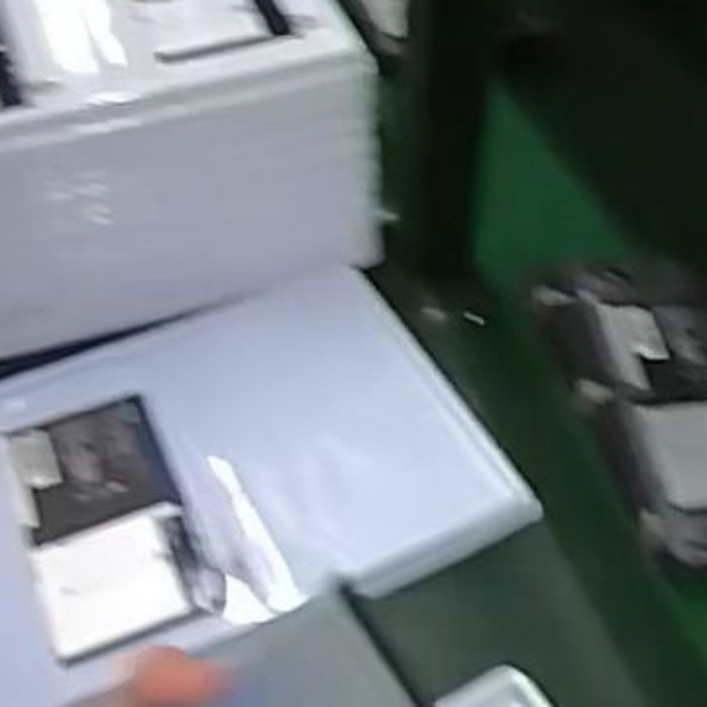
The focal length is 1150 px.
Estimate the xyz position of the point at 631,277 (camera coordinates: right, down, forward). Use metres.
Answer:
(0.190, -0.052, 0.785)

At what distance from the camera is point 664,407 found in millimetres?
707

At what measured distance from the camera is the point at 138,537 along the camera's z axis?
2.199 ft

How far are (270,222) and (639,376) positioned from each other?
264 mm

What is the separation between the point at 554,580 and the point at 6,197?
399mm

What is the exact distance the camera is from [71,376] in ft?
2.55

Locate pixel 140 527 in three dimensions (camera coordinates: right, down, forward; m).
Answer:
(-0.123, 0.100, 0.673)

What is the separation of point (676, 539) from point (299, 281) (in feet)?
1.04

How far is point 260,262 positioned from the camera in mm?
798

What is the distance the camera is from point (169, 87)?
72.1 centimetres

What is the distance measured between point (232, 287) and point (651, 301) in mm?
286

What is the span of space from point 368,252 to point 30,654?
354 millimetres

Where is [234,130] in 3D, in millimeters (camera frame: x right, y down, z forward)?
(-75, -140, 719)

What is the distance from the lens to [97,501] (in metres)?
0.69

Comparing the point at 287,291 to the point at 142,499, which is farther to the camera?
the point at 287,291

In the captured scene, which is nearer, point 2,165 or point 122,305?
point 2,165

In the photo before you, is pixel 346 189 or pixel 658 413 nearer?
pixel 658 413

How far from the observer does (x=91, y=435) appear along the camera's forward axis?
0.73m

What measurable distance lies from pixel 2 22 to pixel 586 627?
54.0cm

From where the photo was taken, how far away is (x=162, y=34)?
77.5cm

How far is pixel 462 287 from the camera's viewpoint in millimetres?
830
